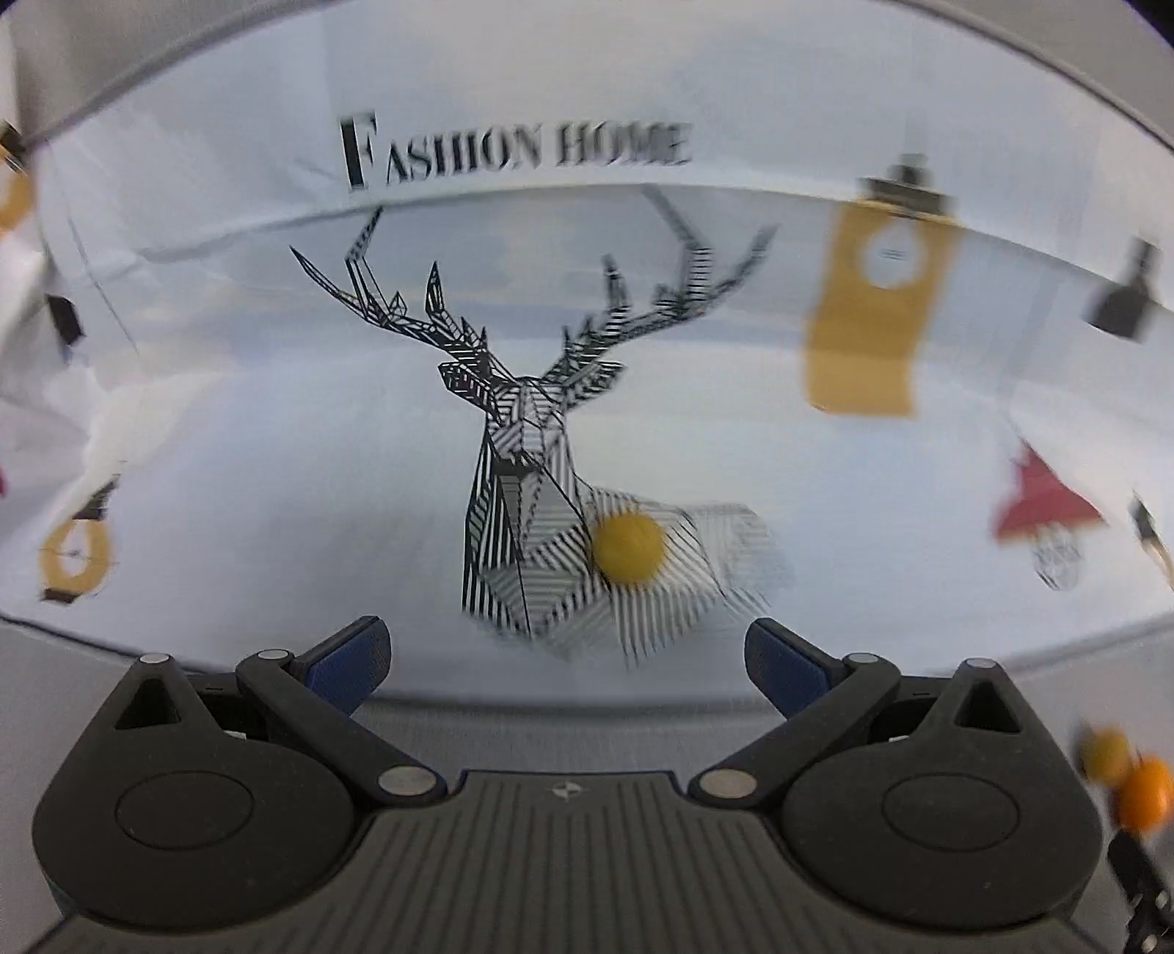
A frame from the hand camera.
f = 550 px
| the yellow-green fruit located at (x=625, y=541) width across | 26 mm |
